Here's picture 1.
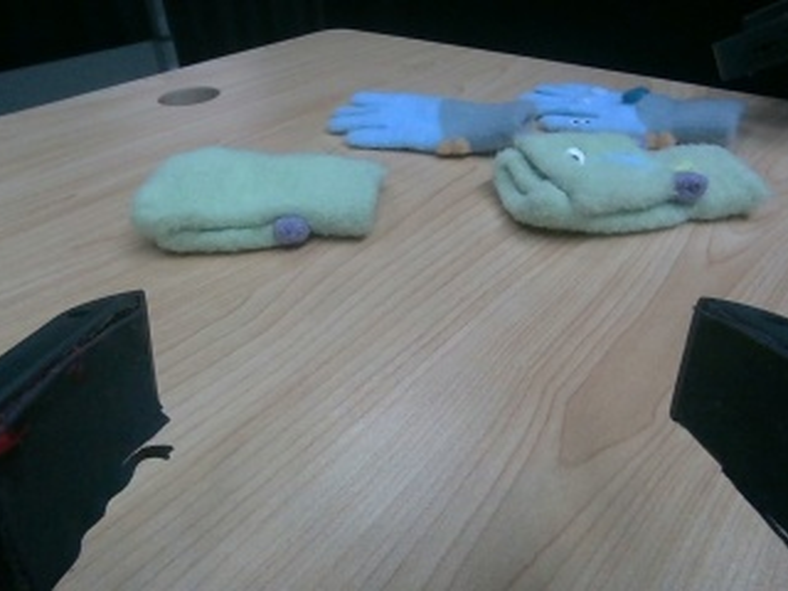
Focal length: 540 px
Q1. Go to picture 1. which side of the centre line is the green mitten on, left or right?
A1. Left.

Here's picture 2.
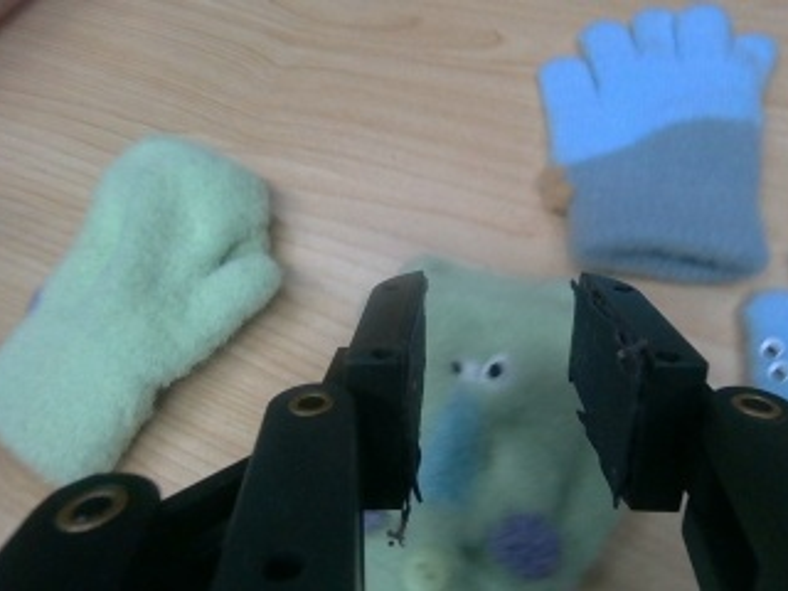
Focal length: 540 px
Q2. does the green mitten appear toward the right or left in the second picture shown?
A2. Left.

